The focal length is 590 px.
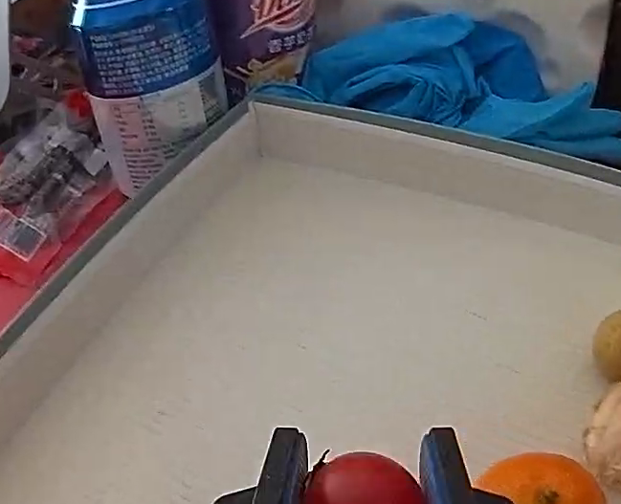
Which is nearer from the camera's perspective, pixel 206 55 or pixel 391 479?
pixel 391 479

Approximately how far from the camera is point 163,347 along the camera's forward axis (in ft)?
0.61

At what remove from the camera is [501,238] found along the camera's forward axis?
0.21 meters

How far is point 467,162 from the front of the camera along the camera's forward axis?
0.708ft

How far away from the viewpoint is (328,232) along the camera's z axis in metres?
0.22

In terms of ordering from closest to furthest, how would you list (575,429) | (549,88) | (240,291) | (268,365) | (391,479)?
(391,479) < (575,429) < (268,365) < (240,291) < (549,88)

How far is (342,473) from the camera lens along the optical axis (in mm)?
103

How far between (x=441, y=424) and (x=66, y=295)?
4.76 inches

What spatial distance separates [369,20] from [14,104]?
0.18 meters

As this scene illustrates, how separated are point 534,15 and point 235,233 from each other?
15.8 centimetres

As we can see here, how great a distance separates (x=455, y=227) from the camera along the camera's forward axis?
21.6cm

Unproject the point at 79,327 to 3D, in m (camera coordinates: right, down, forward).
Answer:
(-0.076, 0.024, 0.183)

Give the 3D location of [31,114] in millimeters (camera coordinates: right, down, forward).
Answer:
(-142, -71, 270)

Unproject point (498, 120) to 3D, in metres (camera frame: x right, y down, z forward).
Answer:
(0.075, -0.054, 0.227)

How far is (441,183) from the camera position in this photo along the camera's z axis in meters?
0.23

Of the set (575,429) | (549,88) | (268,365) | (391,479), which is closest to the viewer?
(391,479)

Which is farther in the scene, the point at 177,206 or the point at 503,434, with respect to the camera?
the point at 177,206

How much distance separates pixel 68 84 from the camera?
0.28 m

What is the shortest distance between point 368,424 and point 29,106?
0.758 feet

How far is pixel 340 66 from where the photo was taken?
0.26 metres

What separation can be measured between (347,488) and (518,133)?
0.17 meters

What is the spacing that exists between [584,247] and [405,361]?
0.09 meters

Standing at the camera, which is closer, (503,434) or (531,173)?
(503,434)
